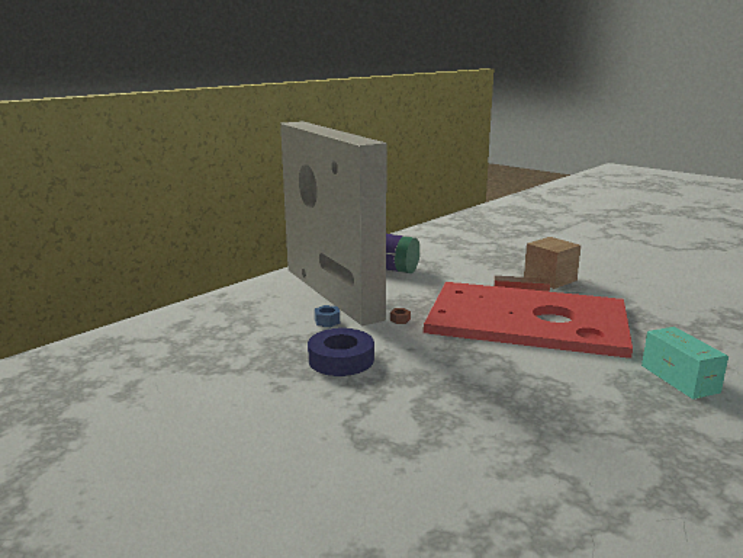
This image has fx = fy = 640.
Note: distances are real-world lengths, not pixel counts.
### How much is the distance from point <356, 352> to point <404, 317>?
11.3 centimetres

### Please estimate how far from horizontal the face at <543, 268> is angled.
90 degrees

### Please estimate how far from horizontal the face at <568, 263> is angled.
90 degrees

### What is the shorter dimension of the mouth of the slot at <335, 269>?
1.9 centimetres

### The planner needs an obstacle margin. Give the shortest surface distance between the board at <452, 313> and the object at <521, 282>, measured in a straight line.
1.2 centimetres

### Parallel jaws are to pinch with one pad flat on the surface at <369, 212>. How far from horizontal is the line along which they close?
0 degrees

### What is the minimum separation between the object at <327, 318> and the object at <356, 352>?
4.3 centimetres

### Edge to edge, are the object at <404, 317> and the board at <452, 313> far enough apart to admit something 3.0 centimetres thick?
no

